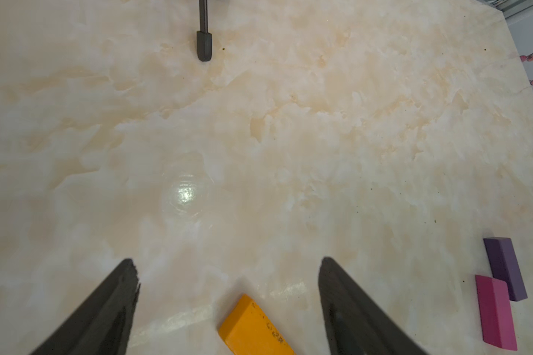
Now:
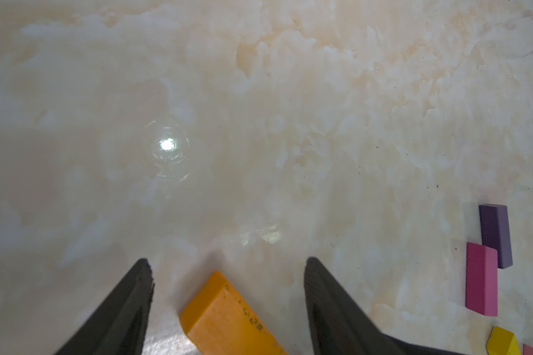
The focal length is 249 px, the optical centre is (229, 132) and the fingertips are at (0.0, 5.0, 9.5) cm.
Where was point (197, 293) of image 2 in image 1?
[230, 310]
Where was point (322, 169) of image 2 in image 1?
[324, 210]
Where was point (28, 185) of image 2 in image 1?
[118, 229]
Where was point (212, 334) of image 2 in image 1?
[244, 342]
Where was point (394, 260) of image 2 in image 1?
[400, 290]
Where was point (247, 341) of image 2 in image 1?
[271, 350]
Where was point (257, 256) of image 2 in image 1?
[275, 283]
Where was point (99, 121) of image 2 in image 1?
[160, 183]
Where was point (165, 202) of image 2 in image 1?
[204, 240]
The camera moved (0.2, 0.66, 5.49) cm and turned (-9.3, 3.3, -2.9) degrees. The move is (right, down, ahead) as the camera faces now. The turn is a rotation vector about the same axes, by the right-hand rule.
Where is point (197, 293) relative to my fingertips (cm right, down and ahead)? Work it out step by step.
Match in image 1: (230, 310)
Lens distortion: small, but non-square pixels can throw off triangulation
Estimated depth ≈ 12.8 cm
Right of the camera ≈ -1.7 cm
Down from the camera ≈ 7.7 cm
Offset = (right, down, depth) - fingertips = (-1.7, 7.7, 12.8) - (0.0, 5.0, 9.5) = (-1.7, 2.7, 3.3) cm
Between the fingers? no
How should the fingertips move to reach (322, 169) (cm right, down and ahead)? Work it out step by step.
Match in image 1: (324, 210)
Lens distortion: small
With the camera's turn undone = (324, 210) rotated by (9.3, -3.3, 2.9) degrees = (302, 170)
Parallax in x = 302 - 322 = -20 px
Pixels from centre = 302 - 229 = 73 px
Depth = (focal length · move right - pixels from centre · move ahead) / parallax = (249 · 0.2 - 73 · 5.49) / (-20) = (49.8 - 400.77) / (-20) = -350.97 / (-20) = 17.5 cm
Right of the camera = (x - centre x) · depth / focal length = (322 - 229) · 17.5 / 249 = 6.5 cm
Down from the camera = (y - centre y) · depth / focal length = (169 - 132) · 17.5 / 249 = 2.6 cm
Offset = (right, down, depth) - fingertips = (6.5, 2.6, 17.5) - (0.0, 5.0, 9.5) = (6.5, -2.4, 8.0) cm
Between the fingers? no
